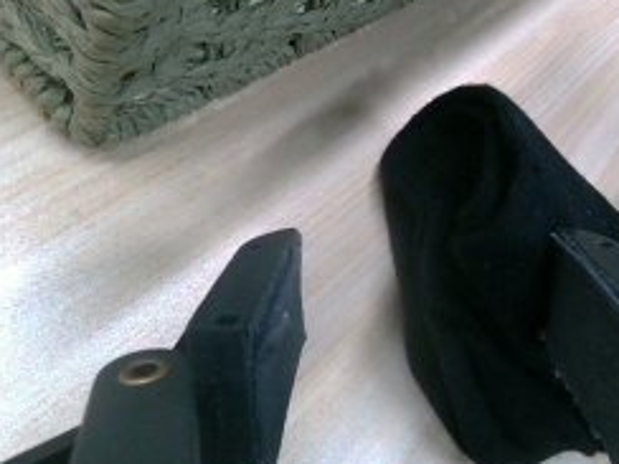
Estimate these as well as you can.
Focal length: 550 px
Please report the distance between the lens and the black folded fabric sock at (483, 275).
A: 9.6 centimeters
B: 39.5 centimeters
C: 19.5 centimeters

A

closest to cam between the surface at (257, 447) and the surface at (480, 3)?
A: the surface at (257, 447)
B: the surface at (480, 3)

A

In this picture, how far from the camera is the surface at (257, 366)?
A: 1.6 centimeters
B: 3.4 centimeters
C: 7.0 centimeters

C

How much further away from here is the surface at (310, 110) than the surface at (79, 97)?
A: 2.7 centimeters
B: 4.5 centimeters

B

